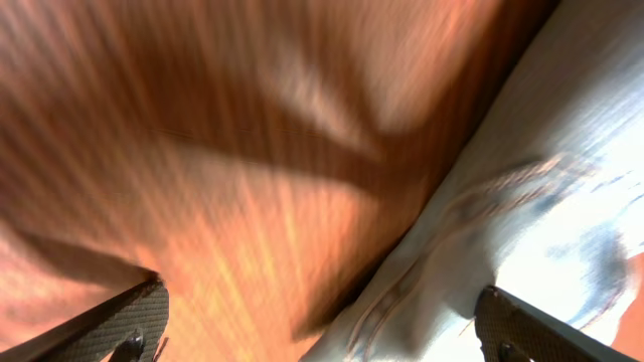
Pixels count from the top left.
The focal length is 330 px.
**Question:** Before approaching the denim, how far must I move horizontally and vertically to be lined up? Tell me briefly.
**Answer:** Needs 6.5 centimeters right and 3.6 centimeters up to point at the denim.

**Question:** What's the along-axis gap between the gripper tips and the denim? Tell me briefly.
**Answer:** Something like 1.2 centimeters.

